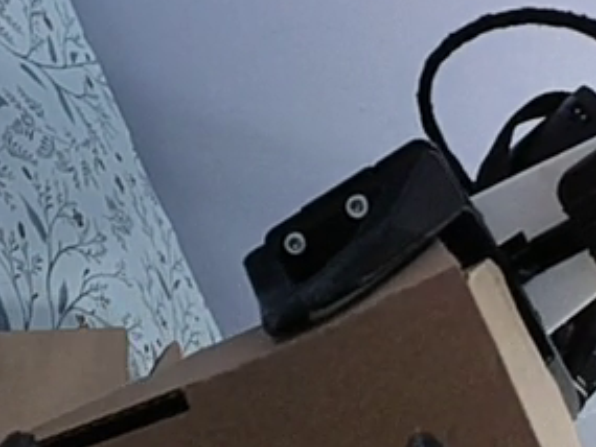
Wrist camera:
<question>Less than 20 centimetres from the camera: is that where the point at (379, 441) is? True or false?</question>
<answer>true</answer>
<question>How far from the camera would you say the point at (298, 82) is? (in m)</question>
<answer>Its depth is about 0.738 metres.</answer>
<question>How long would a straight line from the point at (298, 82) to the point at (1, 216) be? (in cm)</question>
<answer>44.4 centimetres or so.</answer>
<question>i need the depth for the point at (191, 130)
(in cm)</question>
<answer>The depth is 74.5 centimetres.</answer>
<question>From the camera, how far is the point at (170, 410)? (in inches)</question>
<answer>Somewhere near 6.2 inches.</answer>
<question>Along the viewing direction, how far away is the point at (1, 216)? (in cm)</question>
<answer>34.8 centimetres.</answer>
